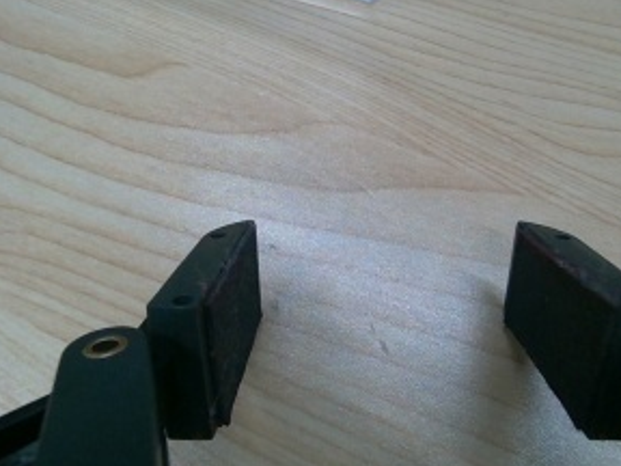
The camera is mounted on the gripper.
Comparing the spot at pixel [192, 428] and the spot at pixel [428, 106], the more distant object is the spot at pixel [428, 106].
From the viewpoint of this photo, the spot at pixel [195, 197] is 12.7 centimetres away.
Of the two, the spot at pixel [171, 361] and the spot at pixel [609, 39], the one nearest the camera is the spot at pixel [171, 361].
